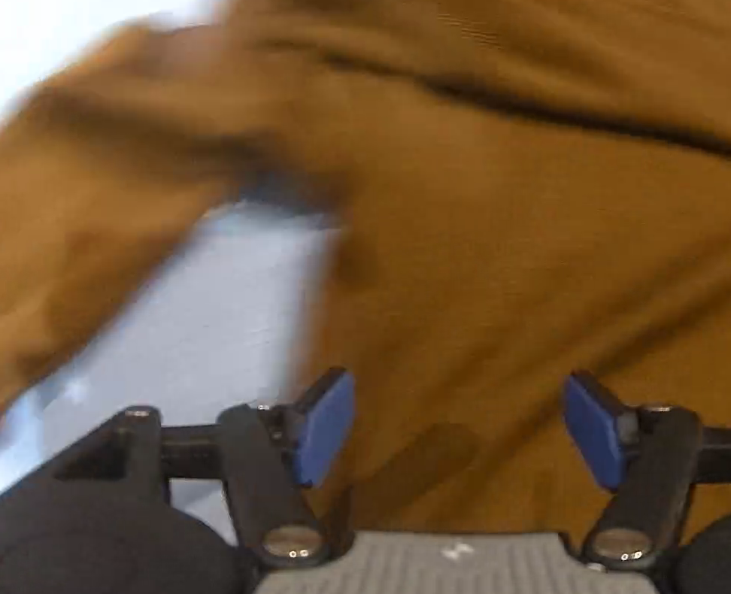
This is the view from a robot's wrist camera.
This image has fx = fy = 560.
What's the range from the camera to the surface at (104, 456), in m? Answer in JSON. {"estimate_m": 0.088}
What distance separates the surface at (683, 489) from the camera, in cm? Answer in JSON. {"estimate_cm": 6.9}
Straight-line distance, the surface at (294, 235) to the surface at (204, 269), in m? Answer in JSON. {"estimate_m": 0.034}
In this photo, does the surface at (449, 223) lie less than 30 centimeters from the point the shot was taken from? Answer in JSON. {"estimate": true}
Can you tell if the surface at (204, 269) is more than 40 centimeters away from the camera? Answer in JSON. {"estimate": false}
